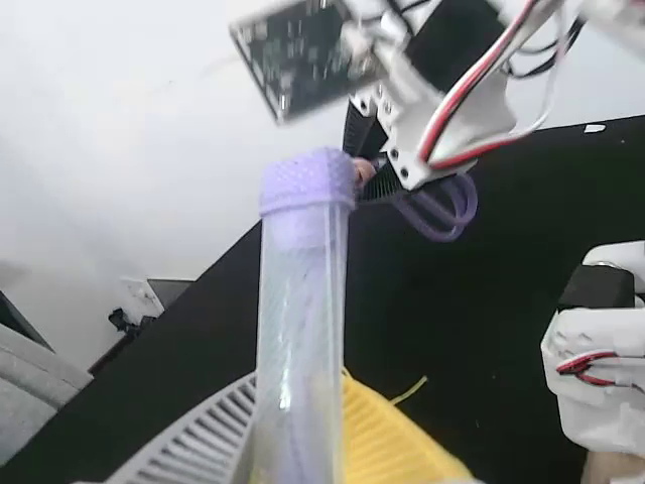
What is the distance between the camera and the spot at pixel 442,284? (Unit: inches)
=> 16.3 inches
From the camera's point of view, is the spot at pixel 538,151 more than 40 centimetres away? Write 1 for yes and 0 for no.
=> 1
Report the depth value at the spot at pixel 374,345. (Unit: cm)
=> 38.7 centimetres
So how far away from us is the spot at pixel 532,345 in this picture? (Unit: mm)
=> 332 millimetres
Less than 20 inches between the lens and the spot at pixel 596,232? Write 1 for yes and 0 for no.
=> 1
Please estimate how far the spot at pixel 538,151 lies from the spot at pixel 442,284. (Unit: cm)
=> 22.8 centimetres
